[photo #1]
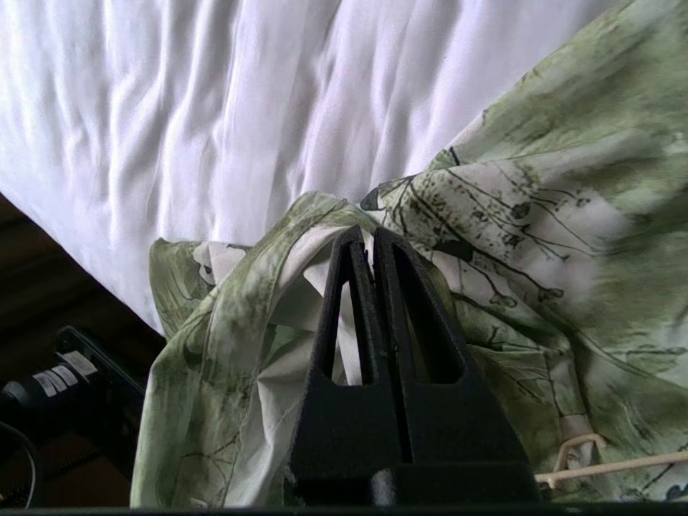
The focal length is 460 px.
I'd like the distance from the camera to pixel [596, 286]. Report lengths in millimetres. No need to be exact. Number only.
193

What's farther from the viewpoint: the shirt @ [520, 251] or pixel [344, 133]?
pixel [344, 133]

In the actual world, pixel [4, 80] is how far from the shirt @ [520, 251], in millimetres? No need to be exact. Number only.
514

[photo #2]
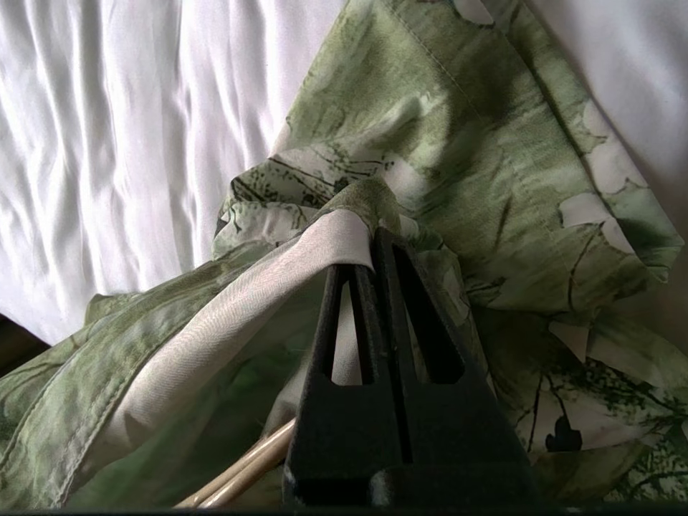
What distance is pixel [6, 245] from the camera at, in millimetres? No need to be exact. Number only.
470

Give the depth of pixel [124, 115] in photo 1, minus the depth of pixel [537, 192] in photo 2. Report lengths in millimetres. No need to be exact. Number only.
179

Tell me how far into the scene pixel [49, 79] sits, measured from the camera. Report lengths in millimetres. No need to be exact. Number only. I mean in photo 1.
402

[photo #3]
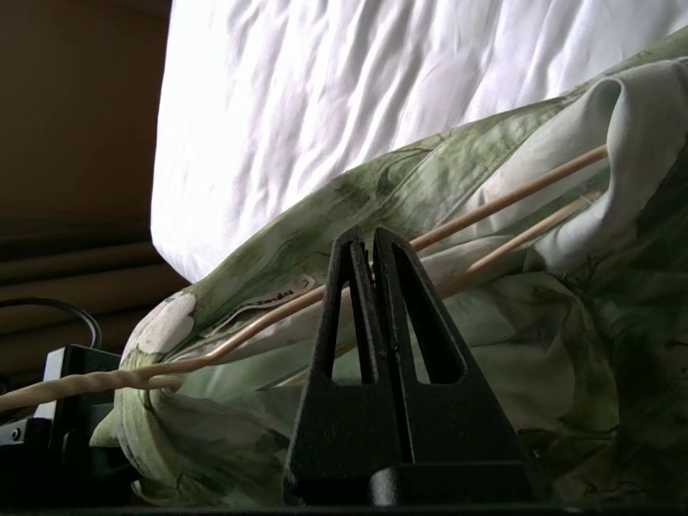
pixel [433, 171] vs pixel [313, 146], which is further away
pixel [313, 146]

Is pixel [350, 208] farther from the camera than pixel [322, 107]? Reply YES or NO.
NO.

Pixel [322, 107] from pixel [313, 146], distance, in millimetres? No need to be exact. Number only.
45

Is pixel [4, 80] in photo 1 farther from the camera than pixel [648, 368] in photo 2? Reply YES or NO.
YES.

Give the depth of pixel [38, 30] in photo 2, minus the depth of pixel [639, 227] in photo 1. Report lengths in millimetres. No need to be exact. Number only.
127

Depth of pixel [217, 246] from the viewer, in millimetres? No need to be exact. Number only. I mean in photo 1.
321

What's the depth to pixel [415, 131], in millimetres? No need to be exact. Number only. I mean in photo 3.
447

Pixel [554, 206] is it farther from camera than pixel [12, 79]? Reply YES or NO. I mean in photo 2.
NO.

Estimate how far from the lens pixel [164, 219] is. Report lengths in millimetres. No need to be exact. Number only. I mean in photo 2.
323

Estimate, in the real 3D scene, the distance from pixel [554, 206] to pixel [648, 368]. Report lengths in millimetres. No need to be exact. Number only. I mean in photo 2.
70

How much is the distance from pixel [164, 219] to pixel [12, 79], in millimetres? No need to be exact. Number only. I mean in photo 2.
165

